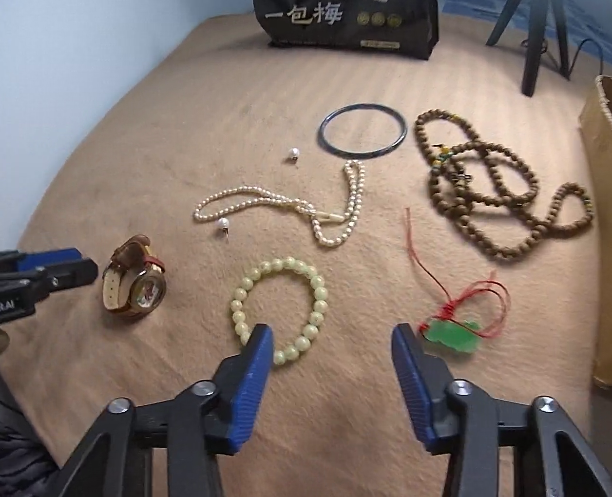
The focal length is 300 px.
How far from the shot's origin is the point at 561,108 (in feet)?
0.661

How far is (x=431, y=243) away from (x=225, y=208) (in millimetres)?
146

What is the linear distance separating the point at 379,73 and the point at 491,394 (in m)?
0.299

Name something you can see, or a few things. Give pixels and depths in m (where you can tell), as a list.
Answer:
- pale green beaded bracelet [279, 310]
- black printed bag [346, 0]: 0.260 m
- long brown wooden bead strand [500, 183]
- white pearl necklace [316, 229]
- dark thin bangle [362, 135]
- black tripod [536, 12]

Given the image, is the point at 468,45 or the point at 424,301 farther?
the point at 468,45

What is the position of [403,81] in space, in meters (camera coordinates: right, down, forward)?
(0.094, -0.168, 0.254)

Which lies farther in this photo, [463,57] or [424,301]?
[463,57]

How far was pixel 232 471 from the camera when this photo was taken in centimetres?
12.9

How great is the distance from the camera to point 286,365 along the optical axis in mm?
153

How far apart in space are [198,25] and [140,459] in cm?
71.9

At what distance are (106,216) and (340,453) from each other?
290 mm

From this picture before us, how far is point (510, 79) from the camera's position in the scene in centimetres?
23.6

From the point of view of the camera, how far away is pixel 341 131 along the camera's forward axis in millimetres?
230

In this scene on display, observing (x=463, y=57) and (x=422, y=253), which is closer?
(x=422, y=253)

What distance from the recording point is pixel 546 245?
145 millimetres

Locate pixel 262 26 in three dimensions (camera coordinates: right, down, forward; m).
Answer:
(-0.069, -0.315, 0.337)

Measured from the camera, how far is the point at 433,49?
0.936 ft

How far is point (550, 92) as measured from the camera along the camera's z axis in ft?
0.713
